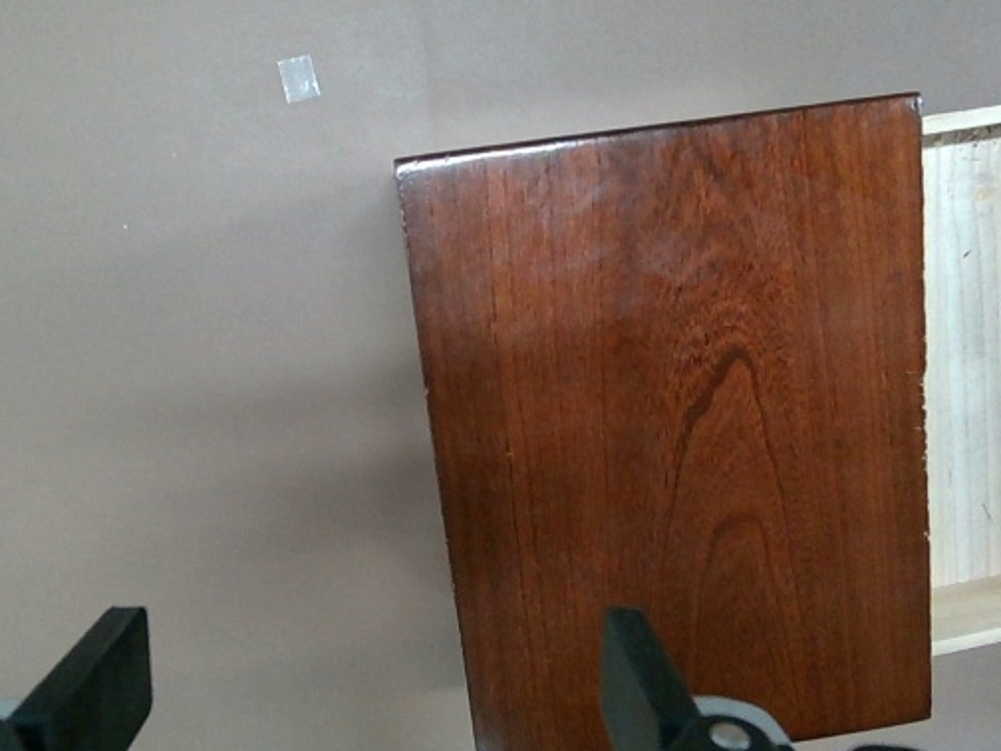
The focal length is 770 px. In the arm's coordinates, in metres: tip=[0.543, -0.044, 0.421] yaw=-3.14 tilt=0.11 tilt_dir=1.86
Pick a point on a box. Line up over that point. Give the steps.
Box: pixel (680, 430)
Spot straight below the gripper: (393, 310)
Error right in the image ≈ 0.146 m
Error up in the image ≈ -0.031 m
Image right, in the arm's axes = (cos(yaw), sin(yaw)) = (cos(-3.14), sin(-3.14)) = (-1.000, -0.002)
Image up, in the arm's axes = (-sin(yaw), cos(yaw)) = (0.002, -1.000)
Move = error right × image right + error up × image up = 0.146 × (-1.000, -0.002) + (-0.031) × (0.002, -1.000) = (-0.146, 0.031) m
Goal = tip + move = (0.543, -0.044) + (-0.146, 0.031) = (0.397, -0.013) m
Length of the move = √((-0.146)² + 0.031²) = 0.149 m
Lined up before moving (within 0.02 m)? 0.149 ≥ 0.02, so no
